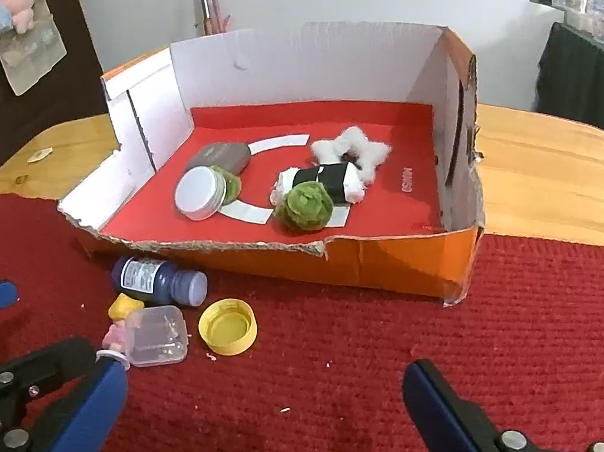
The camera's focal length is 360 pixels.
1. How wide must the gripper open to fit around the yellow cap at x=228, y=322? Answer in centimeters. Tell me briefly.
About 3.0 cm, judging by the image.
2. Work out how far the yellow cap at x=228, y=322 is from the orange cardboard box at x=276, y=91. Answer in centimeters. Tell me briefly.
Roughly 24.9 cm.
